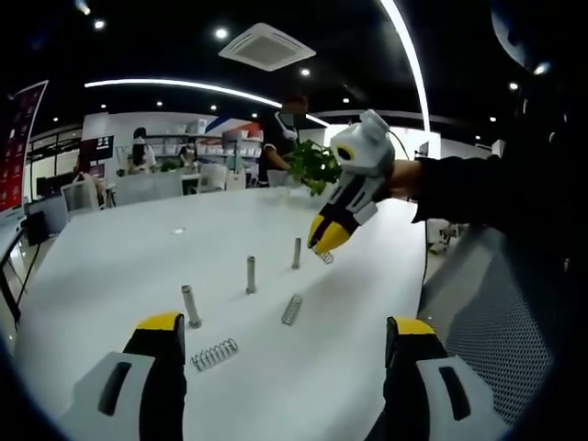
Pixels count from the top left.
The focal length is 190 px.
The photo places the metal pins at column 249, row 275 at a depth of 27.2 cm.
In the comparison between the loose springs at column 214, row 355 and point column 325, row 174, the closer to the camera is the loose springs at column 214, row 355.
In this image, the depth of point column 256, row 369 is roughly 15.5 cm.
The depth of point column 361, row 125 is 20.9 cm.
